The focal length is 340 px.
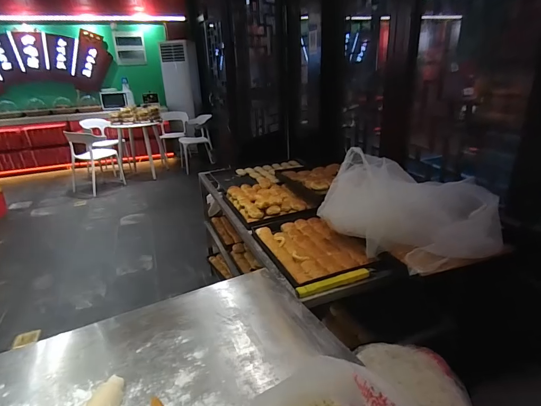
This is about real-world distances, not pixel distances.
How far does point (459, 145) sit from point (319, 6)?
3.618ft

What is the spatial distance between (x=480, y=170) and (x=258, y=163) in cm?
151.9

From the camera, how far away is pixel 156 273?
2439 millimetres

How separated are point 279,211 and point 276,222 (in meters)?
0.071

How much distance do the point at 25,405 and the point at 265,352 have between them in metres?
0.465

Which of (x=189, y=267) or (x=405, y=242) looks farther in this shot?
(x=189, y=267)

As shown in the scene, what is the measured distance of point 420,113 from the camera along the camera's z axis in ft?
4.697

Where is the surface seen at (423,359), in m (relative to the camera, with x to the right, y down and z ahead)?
(0.386, 0.393, 0.866)

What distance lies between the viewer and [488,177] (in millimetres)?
1229

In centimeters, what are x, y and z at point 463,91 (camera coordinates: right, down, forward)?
(69.9, -40.4, 124.6)

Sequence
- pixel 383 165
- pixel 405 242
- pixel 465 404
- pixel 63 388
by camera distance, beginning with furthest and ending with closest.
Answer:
1. pixel 383 165
2. pixel 405 242
3. pixel 465 404
4. pixel 63 388

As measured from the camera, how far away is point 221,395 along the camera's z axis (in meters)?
0.651

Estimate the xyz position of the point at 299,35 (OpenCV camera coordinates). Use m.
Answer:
(0.205, -1.176, 2.418)

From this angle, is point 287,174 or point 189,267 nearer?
point 287,174

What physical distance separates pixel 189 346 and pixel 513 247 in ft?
3.448

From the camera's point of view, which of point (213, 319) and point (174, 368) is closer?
point (174, 368)

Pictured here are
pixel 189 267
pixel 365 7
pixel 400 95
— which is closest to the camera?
pixel 400 95

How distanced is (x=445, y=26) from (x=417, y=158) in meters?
0.508

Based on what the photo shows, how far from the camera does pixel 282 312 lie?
86.1 centimetres

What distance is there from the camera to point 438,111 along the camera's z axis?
4.447 feet

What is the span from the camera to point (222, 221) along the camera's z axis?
2.151 metres

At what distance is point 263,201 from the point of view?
1.450 m

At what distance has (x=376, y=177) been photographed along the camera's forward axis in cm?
115.9
